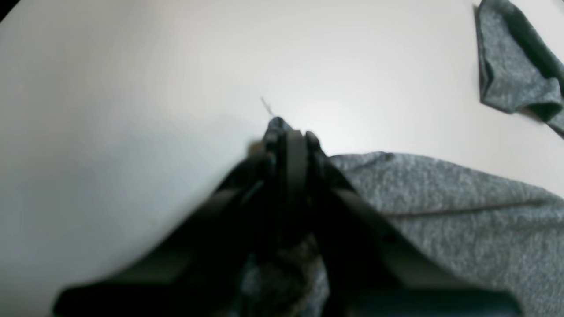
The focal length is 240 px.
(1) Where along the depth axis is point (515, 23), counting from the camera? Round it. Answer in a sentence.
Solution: In camera coordinates, point (515, 23) has a depth of 20 cm.
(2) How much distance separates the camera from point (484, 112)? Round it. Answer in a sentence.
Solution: Relative to the camera, point (484, 112) sits at a depth of 17 cm.
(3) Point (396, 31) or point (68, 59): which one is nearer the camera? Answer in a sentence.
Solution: The nearer to the camera, of point (396, 31) and point (68, 59), is point (68, 59).
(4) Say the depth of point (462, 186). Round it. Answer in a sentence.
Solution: From the lens, point (462, 186) is about 14 cm away.
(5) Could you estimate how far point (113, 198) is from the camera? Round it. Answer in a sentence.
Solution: The camera sees point (113, 198) at a depth of 11 cm.
